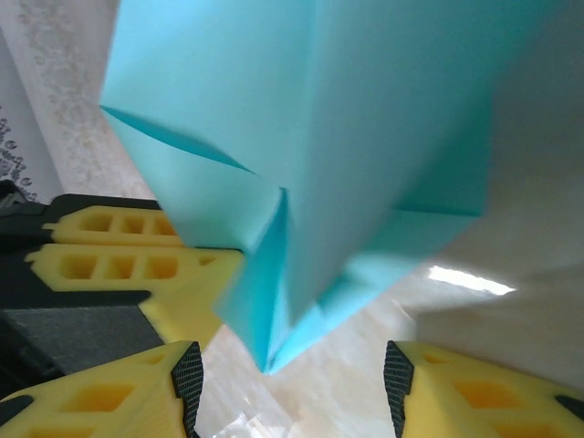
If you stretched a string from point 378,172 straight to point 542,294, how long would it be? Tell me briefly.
Estimated: 3.9 cm.
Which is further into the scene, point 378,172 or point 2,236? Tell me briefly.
I think point 2,236.
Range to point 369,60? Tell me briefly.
7.5 cm or so.
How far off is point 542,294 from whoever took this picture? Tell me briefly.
Point 542,294 sits about 6.6 cm away.
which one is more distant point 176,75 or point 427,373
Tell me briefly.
That's point 176,75.
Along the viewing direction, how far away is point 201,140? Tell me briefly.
It's about 10.1 cm away.
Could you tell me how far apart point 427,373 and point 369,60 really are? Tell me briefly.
I get 6.5 cm.
